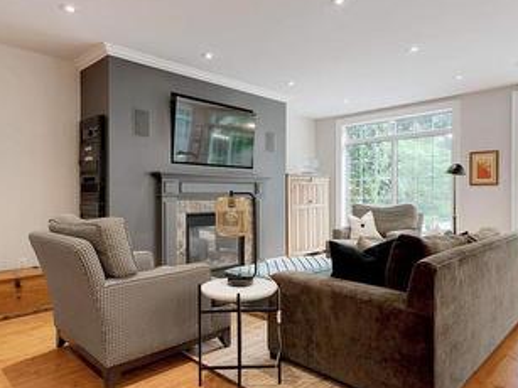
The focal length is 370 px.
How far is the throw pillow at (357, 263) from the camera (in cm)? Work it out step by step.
Opposite edges: (328, 243), (393, 243)
Actual size ≈ 37.2 cm
Size in pixels = 393 - 328 = 65 px
Distance from the camera = focal length × actual size / size in pixels = 370 × 37.2 / 65 = 211.8 cm
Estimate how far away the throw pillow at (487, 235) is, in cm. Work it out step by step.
Opposite edges: (471, 237), (498, 229)
Actual size ≈ 21.3 cm
Size in pixels = √((498 - 471)² + (237 - 229)²) = 28 px
Distance from the camera = focal length × actual size / size in pixels = 370 × 21.3 / 28 = 281.5 cm
